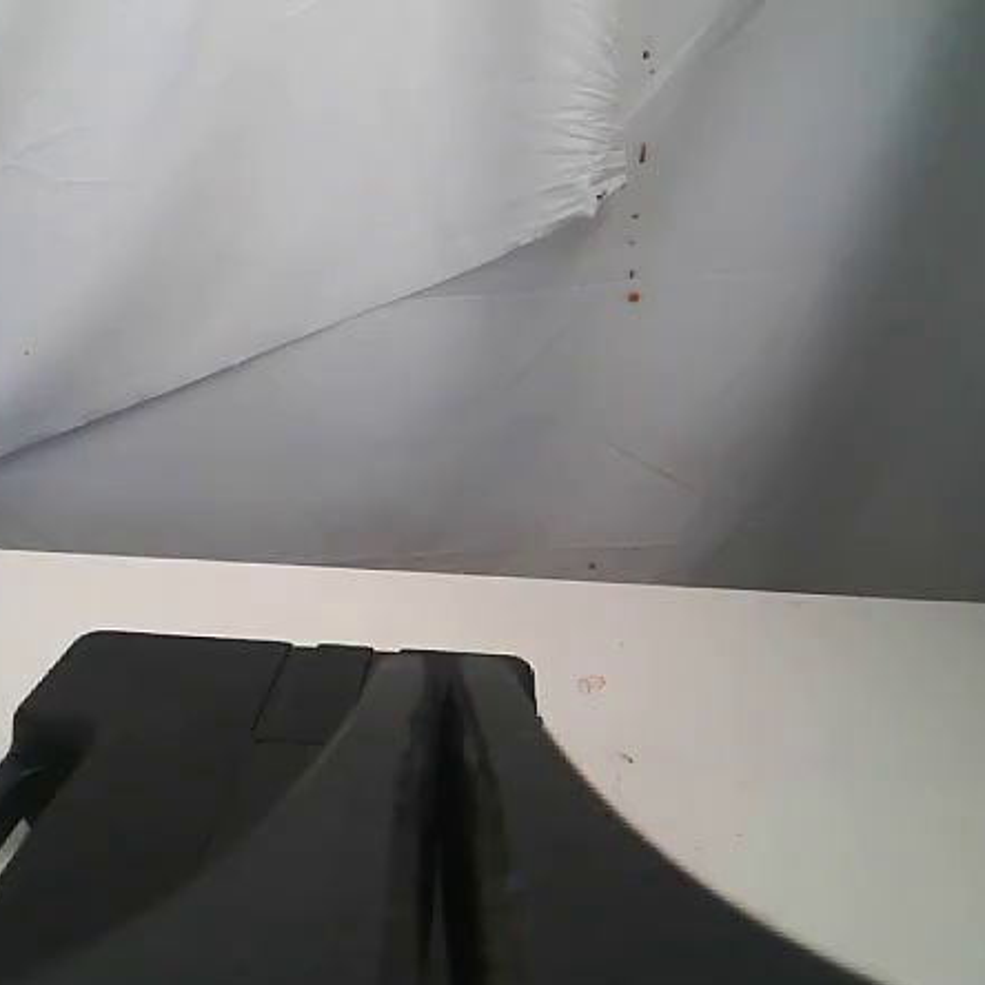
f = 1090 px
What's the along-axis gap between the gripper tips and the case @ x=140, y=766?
25.3 cm

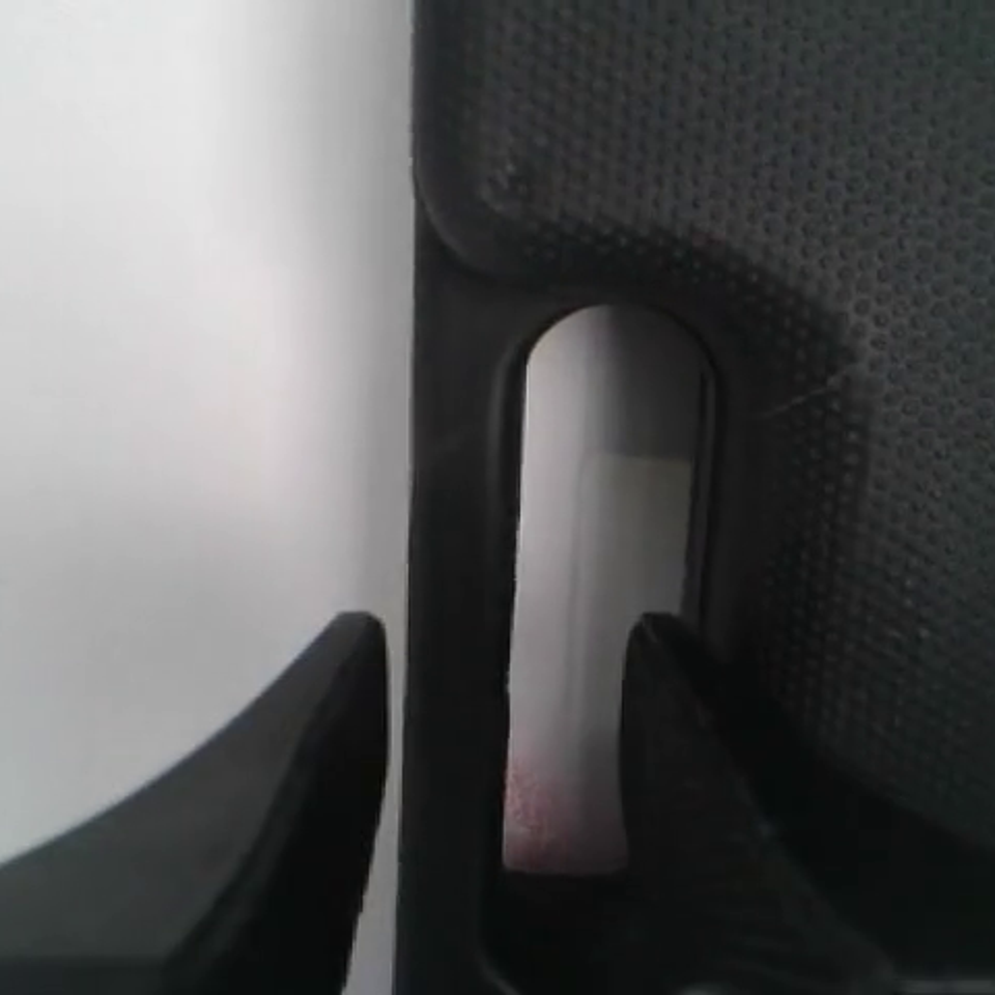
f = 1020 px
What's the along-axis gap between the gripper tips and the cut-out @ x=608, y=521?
5.1 cm

